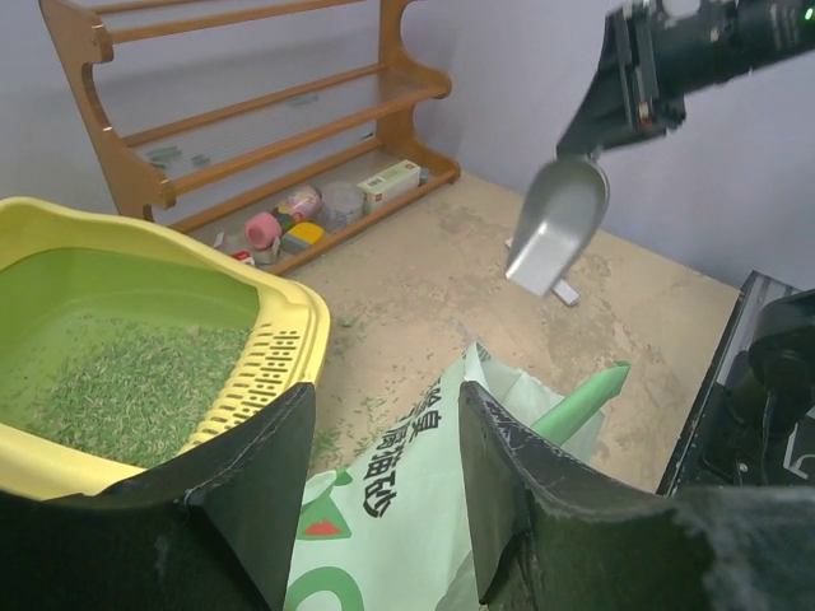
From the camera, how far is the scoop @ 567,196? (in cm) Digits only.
48.9
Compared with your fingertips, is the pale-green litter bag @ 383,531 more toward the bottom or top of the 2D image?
bottom
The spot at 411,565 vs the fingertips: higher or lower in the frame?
lower
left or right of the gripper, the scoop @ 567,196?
right
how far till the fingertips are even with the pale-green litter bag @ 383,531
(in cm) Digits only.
0.8
